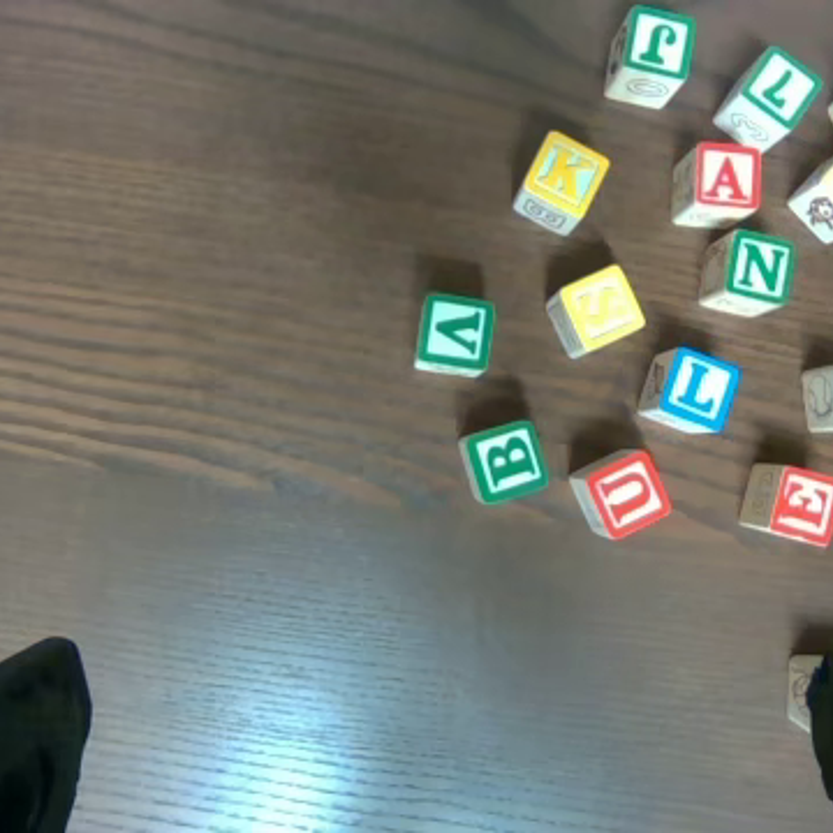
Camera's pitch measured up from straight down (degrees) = 4
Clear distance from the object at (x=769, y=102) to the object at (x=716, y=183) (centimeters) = 1.6
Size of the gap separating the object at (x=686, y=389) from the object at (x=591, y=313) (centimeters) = 1.7
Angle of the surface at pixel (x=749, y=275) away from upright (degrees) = 89
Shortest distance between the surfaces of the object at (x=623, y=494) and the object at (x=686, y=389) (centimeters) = 1.8
